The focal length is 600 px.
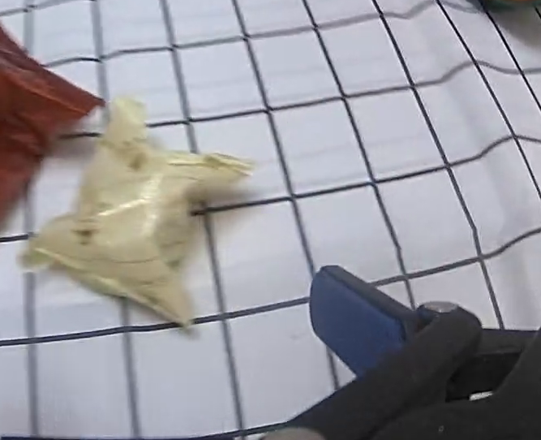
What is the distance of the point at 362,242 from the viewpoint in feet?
0.84

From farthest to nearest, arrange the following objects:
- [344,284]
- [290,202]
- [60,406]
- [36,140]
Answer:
[290,202]
[36,140]
[60,406]
[344,284]

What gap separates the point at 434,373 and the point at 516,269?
0.19 meters

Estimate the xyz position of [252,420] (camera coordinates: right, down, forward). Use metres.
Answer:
(-0.004, 0.075, 0.219)

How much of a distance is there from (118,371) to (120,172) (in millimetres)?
76

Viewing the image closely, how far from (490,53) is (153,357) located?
232 mm

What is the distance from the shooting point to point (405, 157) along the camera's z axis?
27.6 cm

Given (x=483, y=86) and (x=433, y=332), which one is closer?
(x=433, y=332)

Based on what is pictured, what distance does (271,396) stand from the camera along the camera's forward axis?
22.4 centimetres

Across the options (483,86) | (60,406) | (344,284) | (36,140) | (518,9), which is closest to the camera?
(344,284)

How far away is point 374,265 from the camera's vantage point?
25.1 centimetres

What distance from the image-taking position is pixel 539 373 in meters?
0.08

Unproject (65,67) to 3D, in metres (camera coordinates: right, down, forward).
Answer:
(-0.102, -0.076, 0.283)

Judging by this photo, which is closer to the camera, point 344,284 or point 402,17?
point 344,284

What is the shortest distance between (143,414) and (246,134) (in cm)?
13.1

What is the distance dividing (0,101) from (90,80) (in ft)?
0.23

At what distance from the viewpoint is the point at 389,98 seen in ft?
0.95

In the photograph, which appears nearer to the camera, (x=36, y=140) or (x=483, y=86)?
(x=36, y=140)

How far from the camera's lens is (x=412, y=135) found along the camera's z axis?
0.28m

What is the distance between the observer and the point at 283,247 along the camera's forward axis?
251 mm

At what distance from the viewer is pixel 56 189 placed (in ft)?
0.83

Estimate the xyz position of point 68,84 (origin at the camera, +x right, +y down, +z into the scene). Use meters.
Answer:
(-0.083, -0.055, 0.235)

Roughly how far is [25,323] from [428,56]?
233 millimetres
